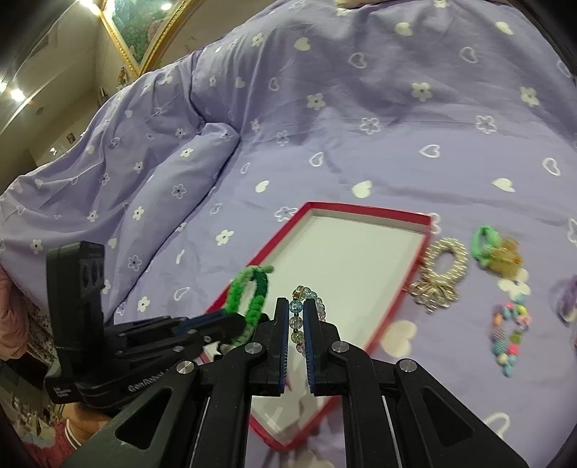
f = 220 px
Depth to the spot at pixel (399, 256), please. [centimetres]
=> Around 24.4 cm.
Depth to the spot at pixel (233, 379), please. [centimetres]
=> Around 6.0 cm.
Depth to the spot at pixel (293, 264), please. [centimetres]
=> Around 32.0 cm.
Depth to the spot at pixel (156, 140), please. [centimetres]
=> Around 65.7 cm.
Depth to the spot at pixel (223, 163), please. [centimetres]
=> Around 68.3 cm.
